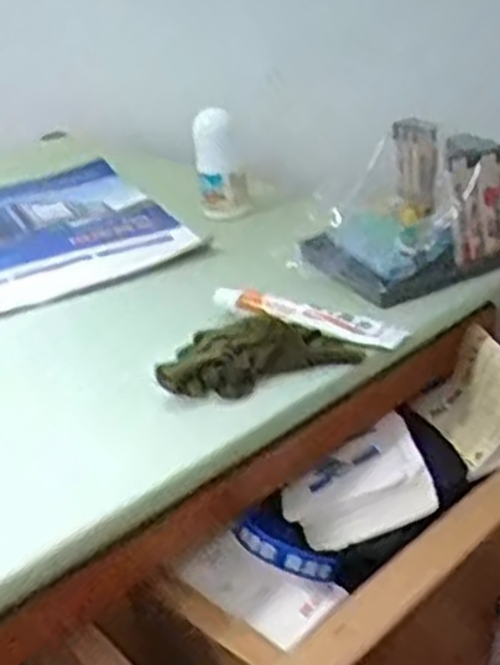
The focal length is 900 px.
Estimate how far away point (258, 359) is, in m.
0.48
